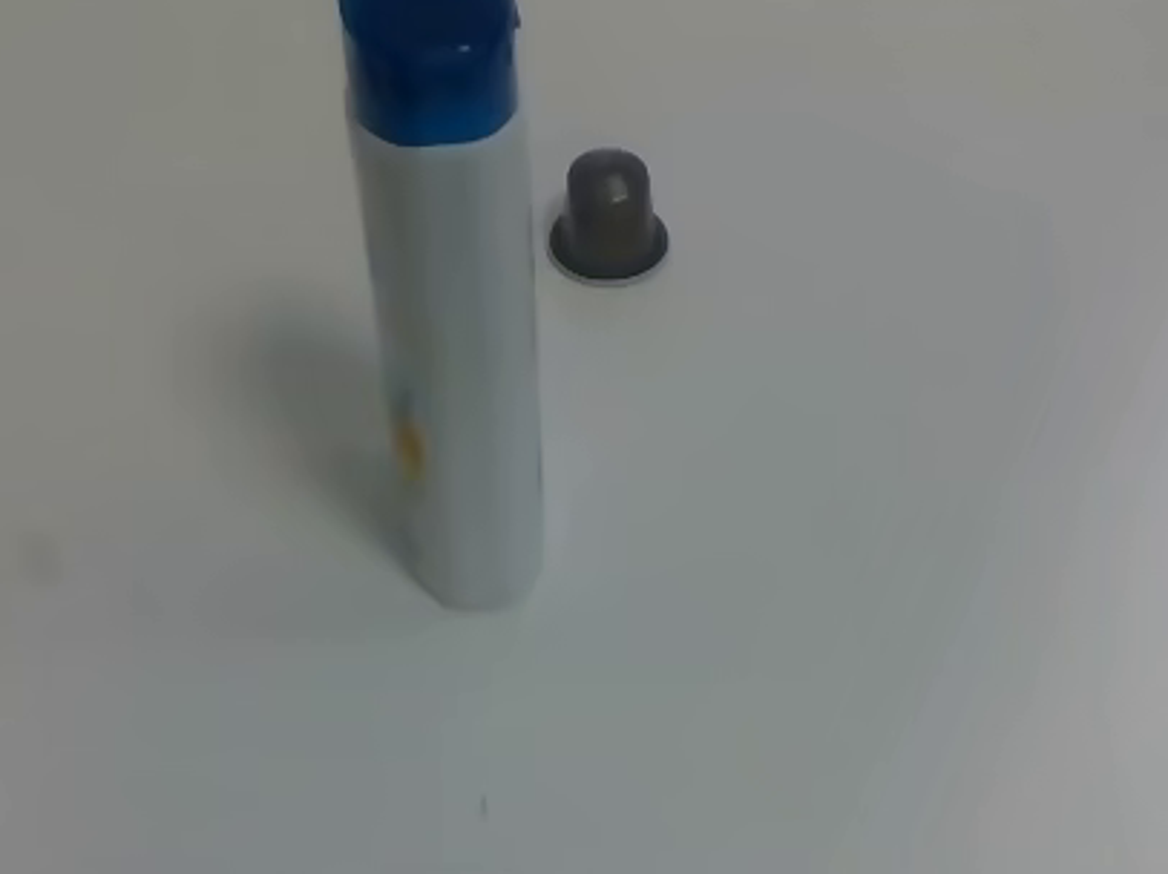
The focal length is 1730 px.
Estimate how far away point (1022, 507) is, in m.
0.469
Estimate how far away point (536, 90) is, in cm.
57.2
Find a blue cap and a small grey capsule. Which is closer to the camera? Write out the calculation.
Blue cap: at (432, 44), depth ≈ 31.4 cm
Small grey capsule: at (608, 214), depth ≈ 50.1 cm
Depths: 31.4 < 50.1
Closer to the camera: blue cap
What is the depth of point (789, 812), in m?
0.408
